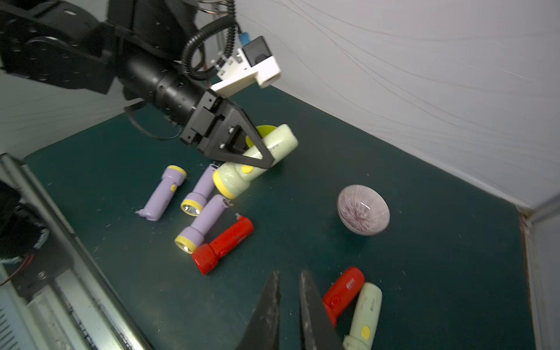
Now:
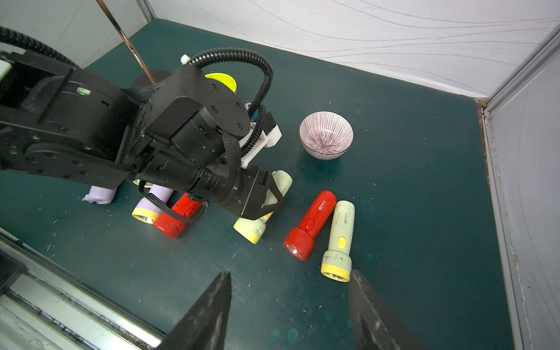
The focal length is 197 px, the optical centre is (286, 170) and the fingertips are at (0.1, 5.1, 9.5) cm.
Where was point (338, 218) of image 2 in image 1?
[364, 303]
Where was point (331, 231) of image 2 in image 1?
[355, 314]
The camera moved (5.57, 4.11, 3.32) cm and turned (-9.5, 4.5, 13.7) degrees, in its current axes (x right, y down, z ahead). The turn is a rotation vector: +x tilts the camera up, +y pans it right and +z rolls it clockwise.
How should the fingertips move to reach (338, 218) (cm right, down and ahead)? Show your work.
Same point in image 1: (364, 303)
Lens distortion: small
Without the rotation = (364, 303) rotated by (9.5, -4.5, -13.7) degrees = (363, 240)
Disparity in x = 363 − 338 = 25 px
Pixels from centre = 363 − 286 = 77 px
Depth = (focal length × move right − pixels from centre × move ahead) / disparity = (197 × 5.57 − 77 × 3.32) / 25 = (1097.29 − 255.64) / 25 = 841.65 / 25 = 33.7 cm
Right of the camera ≈ 8.8 cm
Down from the camera ≈ 7.7 cm
Offset = (right, down, depth) − fingertips = (8.8, 7.7, 33.7) − (0.1, 5.1, 9.5) = (8.7, 2.6, 24.2) cm
Would closing now pinch that exact spot? no
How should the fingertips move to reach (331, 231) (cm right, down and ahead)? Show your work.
Same point in image 1: (355, 314)
Lens distortion: small
Without the rotation = (355, 314) rotated by (9.5, -4.5, -13.7) degrees = (357, 250)
Disparity in x = 357 − 331 = 26 px
Pixels from centre = 357 − 286 = 71 px
Depth = (focal length × move right − pixels from centre × move ahead) / disparity = (197 × 5.57 − 71 × 3.32) / 26 = (1097.29 − 235.72) / 26 = 861.57 / 26 = 33.1 cm
Right of the camera ≈ 7.6 cm
Down from the camera ≈ 9.5 cm
Offset = (right, down, depth) − fingertips = (7.6, 9.5, 33.1) − (0.1, 5.1, 9.5) = (7.5, 4.4, 23.6) cm
Would closing now pinch that exact spot? no
